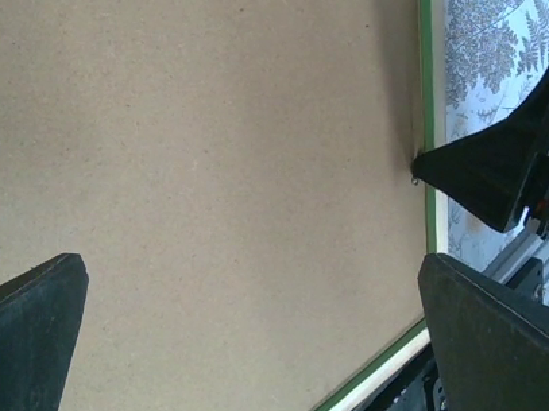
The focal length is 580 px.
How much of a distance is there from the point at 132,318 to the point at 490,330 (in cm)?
19.6

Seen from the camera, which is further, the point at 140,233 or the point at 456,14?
the point at 456,14

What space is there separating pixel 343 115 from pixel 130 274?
6.03 inches

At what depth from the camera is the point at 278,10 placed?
0.29m

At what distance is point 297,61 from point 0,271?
17.5 centimetres

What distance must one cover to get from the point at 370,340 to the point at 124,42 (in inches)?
10.74

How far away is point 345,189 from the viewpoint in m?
0.35

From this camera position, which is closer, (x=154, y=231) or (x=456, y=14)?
(x=154, y=231)

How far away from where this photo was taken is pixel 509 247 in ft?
1.83

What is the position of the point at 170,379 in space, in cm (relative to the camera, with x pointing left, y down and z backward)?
(5.3, 8.8, -29.5)

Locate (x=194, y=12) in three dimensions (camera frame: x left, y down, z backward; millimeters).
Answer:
(36, -86, -254)

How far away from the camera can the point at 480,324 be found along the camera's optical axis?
110 millimetres

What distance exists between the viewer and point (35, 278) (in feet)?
0.39

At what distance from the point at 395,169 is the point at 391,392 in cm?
18.5

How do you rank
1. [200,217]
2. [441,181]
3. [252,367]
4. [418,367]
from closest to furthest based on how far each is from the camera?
[200,217] < [252,367] < [441,181] < [418,367]

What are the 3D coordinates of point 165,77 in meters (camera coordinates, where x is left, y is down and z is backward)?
(0.048, -0.056, -0.253)

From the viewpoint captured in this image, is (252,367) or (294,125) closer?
(294,125)

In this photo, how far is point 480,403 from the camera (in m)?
0.11

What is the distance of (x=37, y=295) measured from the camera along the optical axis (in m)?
0.12

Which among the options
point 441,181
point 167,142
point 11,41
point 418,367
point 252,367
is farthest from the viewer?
point 418,367

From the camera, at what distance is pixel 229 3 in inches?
10.46

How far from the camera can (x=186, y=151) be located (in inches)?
10.62

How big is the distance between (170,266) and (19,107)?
103mm
